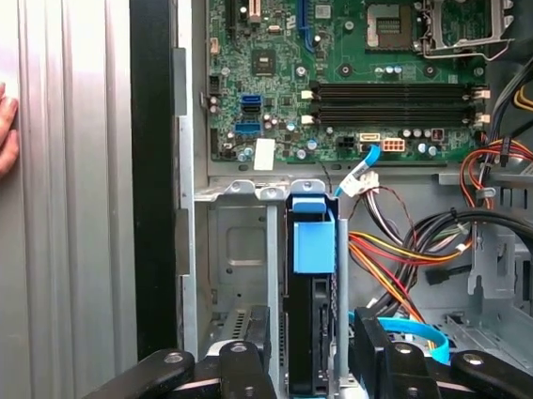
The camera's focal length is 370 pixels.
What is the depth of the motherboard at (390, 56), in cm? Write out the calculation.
True size: about 24.3 cm
Opposite edges: (209, 56), (490, 56)
Size in pixels = 490 - 209 = 281 px
Distance = focal length * true size / size in pixels = 370 * 24.3 / 281 = 32.0 cm
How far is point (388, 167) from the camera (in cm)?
34.0
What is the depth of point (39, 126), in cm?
34.1
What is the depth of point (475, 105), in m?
0.316
